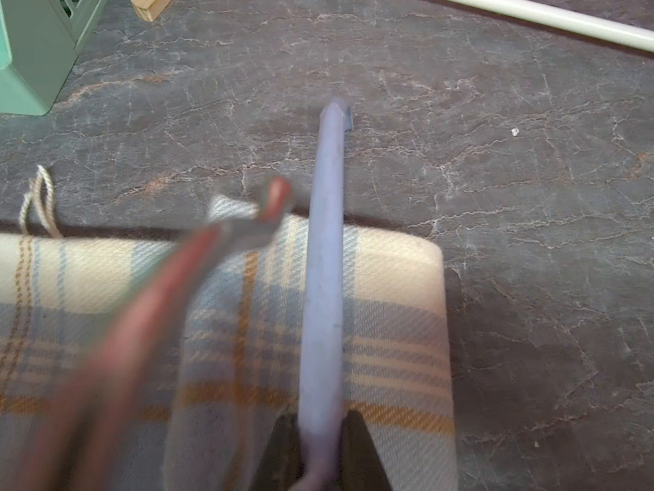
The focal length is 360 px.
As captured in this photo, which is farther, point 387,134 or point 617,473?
point 387,134

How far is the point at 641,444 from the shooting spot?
19.7cm

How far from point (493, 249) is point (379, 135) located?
0.113m

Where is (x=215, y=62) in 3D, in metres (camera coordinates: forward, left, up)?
(0.297, 0.096, 0.148)

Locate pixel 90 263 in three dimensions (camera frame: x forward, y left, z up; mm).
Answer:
(193, 130, -9)

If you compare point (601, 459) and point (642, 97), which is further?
point (642, 97)

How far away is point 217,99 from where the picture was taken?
282 millimetres

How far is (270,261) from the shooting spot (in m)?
0.196

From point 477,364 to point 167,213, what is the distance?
0.215m

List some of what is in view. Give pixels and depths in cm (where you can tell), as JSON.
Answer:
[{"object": "light-blue hanger", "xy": [324, 269]}, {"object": "scarf", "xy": [35, 329], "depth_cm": 18.5}]

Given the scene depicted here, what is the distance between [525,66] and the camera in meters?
0.305

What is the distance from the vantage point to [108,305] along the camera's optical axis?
7.43 inches

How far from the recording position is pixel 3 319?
0.185 metres

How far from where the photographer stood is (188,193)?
24.8cm

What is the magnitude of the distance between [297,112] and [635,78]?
0.290 m

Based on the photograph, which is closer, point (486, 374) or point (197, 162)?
point (486, 374)

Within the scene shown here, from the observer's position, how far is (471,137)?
274mm

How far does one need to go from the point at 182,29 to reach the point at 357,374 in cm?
31.3
